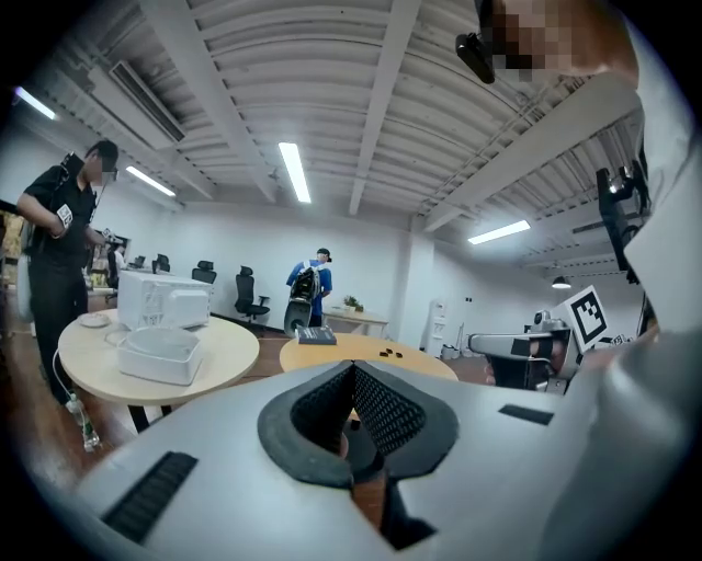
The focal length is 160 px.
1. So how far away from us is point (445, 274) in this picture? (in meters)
The camera is 3.553 meters from point (445, 274).
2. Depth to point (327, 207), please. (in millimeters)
Point (327, 207) sits about 3270 millimeters away.
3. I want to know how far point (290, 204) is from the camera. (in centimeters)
Depth: 319.3 centimeters.
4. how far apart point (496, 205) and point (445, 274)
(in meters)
Somewhere around 1.831 meters.
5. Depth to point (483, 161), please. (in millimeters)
Around 1504 millimeters.
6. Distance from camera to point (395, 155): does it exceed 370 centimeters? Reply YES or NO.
NO
